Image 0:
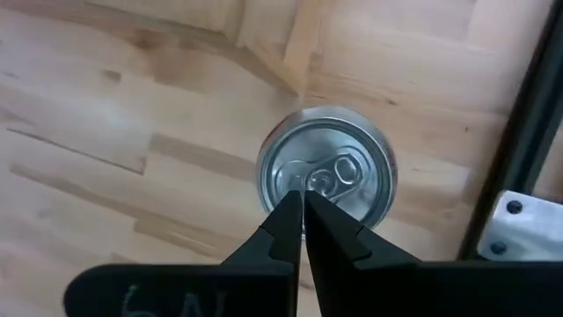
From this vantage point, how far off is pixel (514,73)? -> 0.203 m
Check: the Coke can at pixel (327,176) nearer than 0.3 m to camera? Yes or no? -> yes
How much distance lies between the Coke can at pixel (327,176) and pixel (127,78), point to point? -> 0.227 m
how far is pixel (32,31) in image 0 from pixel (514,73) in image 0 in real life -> 0.422 m
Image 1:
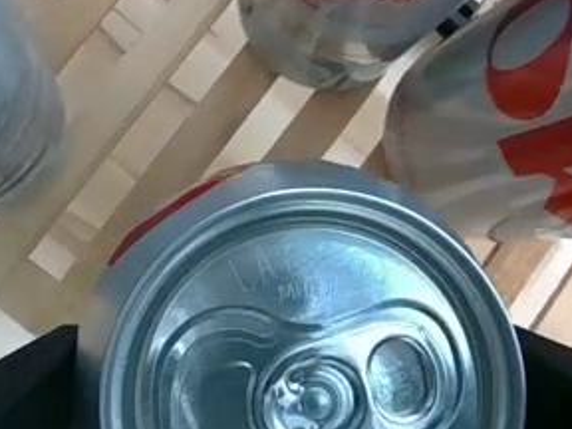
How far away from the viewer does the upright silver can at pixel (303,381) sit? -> 0.081 m
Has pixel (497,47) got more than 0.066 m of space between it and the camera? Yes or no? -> yes
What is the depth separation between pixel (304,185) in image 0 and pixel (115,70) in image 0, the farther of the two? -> 0.140 m
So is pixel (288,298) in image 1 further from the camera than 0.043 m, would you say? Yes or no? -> yes
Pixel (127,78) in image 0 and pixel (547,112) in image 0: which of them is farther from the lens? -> pixel (127,78) in image 0
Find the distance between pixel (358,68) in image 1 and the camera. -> 0.186 m
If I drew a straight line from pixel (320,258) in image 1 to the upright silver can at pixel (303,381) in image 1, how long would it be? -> 0.016 m
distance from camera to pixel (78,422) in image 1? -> 0.090 m
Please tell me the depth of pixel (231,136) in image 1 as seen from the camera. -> 0.204 m
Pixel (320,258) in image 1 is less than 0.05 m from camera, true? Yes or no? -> no
